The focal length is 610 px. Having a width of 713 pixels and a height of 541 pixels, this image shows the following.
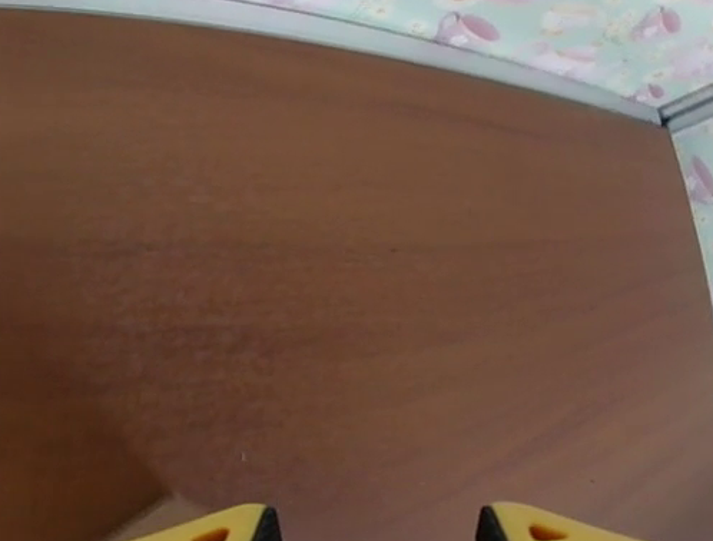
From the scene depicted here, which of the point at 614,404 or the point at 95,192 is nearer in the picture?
the point at 95,192

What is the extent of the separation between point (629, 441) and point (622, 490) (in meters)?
0.043

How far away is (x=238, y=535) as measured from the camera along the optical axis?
0.263ft

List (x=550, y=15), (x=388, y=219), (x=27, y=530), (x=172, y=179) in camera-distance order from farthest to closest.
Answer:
(x=550, y=15) → (x=388, y=219) → (x=172, y=179) → (x=27, y=530)

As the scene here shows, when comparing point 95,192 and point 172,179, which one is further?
point 172,179

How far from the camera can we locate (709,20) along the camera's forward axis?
1.486 feet

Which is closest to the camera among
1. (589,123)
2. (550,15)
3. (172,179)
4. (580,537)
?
(580,537)

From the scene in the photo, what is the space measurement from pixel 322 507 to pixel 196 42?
0.809 feet

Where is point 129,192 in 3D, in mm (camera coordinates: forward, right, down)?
(260, -104, -34)

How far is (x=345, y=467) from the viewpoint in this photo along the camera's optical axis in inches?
11.64

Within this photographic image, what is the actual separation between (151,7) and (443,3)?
204 mm

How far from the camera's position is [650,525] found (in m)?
0.450

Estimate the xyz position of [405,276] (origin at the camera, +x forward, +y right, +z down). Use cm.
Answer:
(34.5, 2.8, 0.4)

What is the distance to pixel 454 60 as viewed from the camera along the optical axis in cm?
43.5

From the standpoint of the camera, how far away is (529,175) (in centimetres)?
43.9

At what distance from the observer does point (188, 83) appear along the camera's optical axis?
288mm

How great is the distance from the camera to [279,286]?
0.297 m

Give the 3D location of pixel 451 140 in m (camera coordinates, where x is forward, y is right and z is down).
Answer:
(0.395, 0.063, -0.086)

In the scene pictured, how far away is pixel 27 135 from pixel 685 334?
0.590m

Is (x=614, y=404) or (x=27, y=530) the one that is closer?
(x=27, y=530)

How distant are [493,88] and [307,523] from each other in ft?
1.090

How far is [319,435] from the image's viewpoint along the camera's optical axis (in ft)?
0.957

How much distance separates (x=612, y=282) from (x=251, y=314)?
12.87 inches
